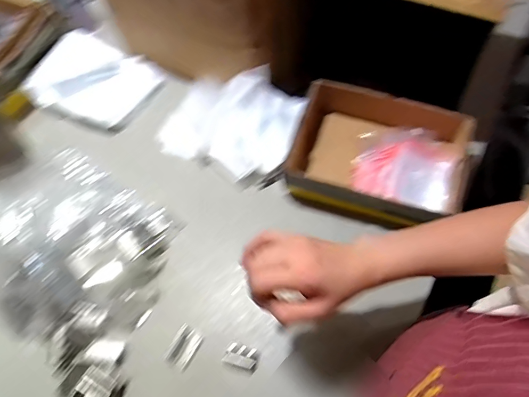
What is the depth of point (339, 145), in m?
0.610
